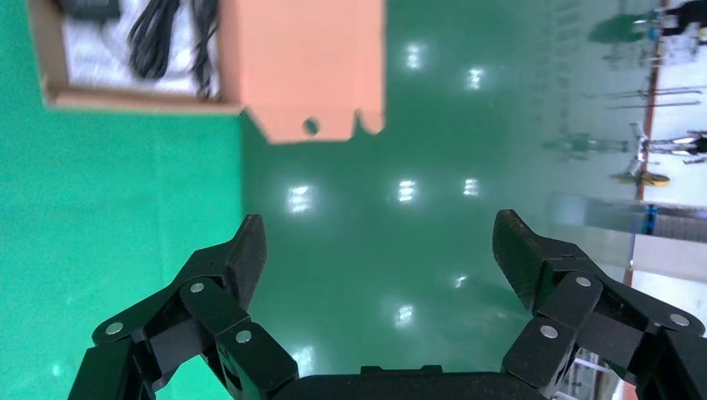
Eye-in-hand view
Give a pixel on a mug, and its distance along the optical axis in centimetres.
I don't see the mug anywhere in the frame.
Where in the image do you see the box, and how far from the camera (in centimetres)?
(142, 99), 37.5 cm
